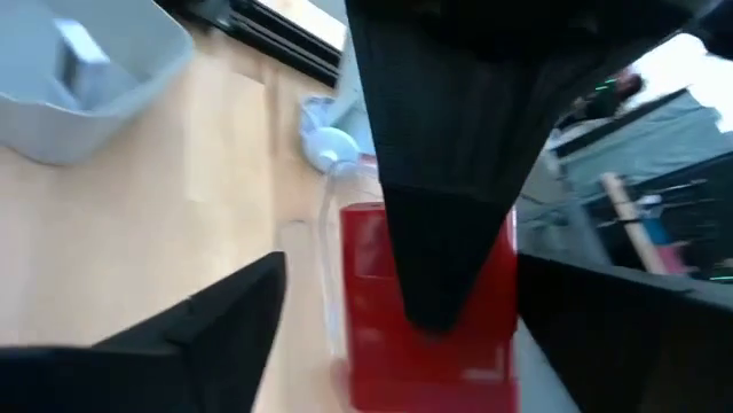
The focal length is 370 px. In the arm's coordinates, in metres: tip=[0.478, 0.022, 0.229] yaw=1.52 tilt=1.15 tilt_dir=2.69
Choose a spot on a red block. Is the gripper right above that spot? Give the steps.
Red block: at (367, 286)
Going straight down, the gripper lands at: (150, 390)
Gap right in the picture ~ -0.012 m (measured in the arm's xy plane; from this camera angle, the point appears right of the landing spot)
Gap up in the picture ~ -0.009 m (measured in the arm's xy plane; from this camera angle, the point appears above the landing spot)
Picture right, in the arm's axes = (cos(yaw), sin(yaw)) = (cos(1.52), sin(1.52)) = (0.051, 0.999)
Picture up, in the arm's axes = (-sin(yaw), cos(yaw)) = (-0.999, 0.051)
Move = gap right * picture right + gap up * picture up = -0.012 * (0.051, 0.999) + (-0.009) * (-0.999, 0.051) = (0.008, -0.012) m
New position = tip + move = (0.478, 0.022) + (0.008, -0.012) = (0.486, 0.010) m
Length of the move = sqrt(0.008**2 + (-0.012)**2) = 0.014 m
Lined up (within 0.02 m)? 0.014 < 0.02, so yes
